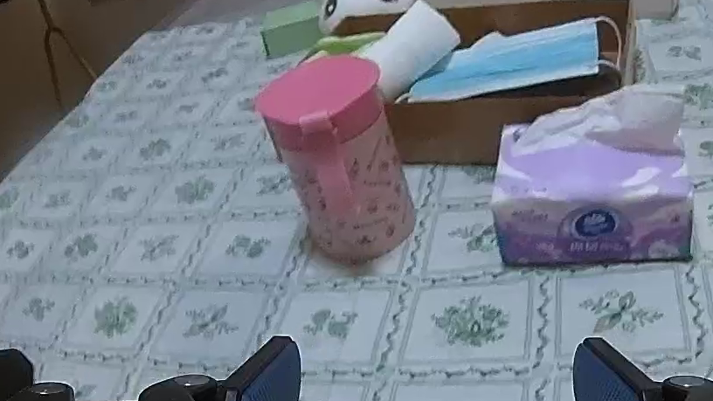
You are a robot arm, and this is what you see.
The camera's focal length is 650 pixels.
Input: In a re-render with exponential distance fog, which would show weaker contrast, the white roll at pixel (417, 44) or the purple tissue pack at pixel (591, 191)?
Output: The white roll.
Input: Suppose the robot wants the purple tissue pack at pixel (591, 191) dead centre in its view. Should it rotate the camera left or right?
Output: Right.
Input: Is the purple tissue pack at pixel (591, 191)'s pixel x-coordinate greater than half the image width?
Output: Yes.
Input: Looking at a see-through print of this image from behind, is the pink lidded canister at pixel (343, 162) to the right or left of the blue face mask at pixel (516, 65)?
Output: Right.
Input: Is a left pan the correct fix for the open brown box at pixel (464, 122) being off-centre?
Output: No.
